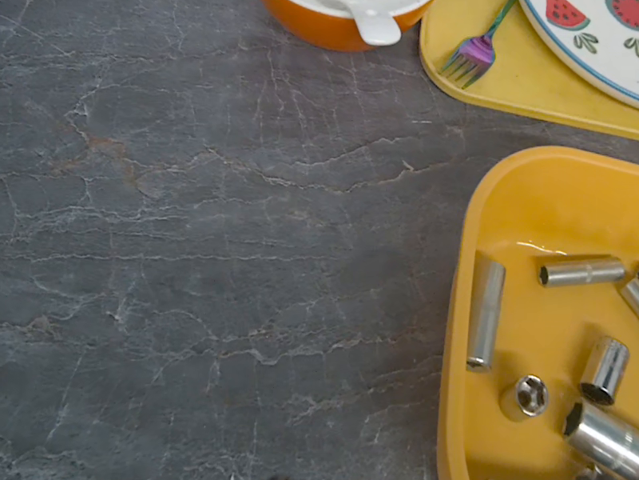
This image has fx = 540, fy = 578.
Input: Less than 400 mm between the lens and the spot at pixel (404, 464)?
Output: Yes
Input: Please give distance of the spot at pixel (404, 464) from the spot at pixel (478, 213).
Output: 104 mm
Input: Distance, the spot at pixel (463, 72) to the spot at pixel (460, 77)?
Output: 5 mm
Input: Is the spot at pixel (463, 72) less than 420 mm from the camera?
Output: Yes
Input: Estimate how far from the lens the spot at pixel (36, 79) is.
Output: 299 mm
